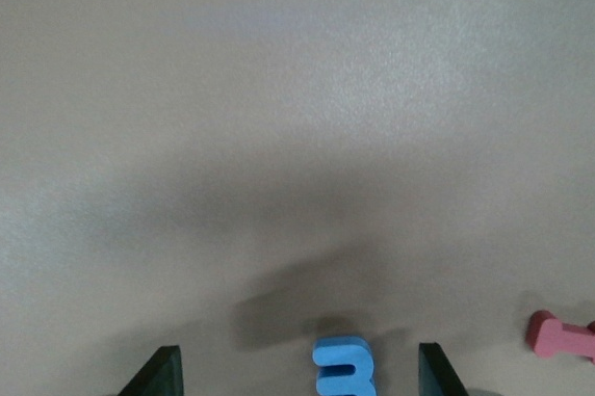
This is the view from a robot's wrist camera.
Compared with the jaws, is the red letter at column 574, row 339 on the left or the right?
right
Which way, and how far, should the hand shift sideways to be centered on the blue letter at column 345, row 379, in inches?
right 0.7 inches
